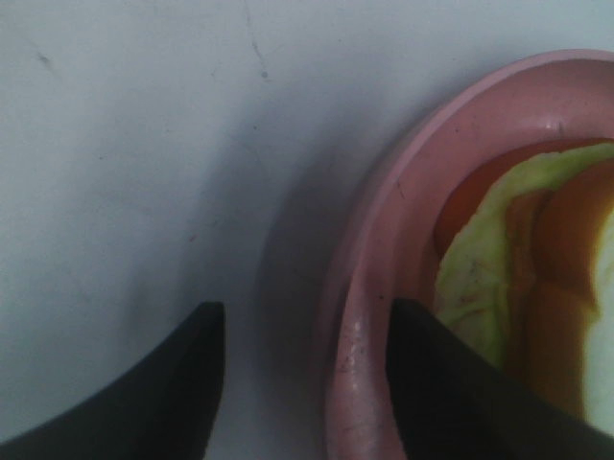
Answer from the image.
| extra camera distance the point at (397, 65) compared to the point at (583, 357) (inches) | 1.4 |
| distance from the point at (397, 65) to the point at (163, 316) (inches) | 4.5 |
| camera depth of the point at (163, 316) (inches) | 5.5 |
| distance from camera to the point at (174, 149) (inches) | 5.5 |
